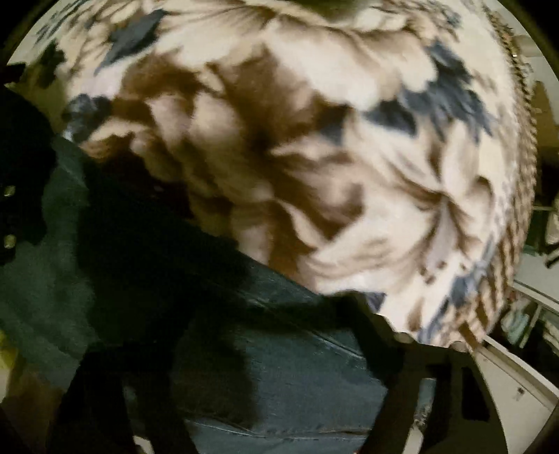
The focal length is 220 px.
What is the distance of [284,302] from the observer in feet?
0.313

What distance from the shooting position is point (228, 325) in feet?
0.297

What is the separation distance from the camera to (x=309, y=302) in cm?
9.7

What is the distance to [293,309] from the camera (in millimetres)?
96

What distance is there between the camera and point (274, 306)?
0.311 feet

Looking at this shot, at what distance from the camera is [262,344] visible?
95 mm

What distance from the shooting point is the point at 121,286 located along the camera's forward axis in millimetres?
76

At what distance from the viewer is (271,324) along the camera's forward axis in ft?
0.311

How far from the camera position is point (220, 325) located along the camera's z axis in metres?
0.090
